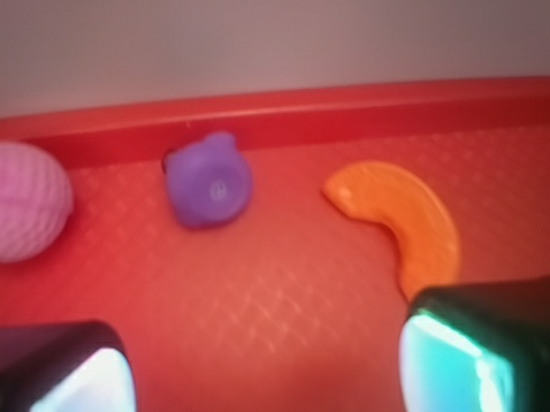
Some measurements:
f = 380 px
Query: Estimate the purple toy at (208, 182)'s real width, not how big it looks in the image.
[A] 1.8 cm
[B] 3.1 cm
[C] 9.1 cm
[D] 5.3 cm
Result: B
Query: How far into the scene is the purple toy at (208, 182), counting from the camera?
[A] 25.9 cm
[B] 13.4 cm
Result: B
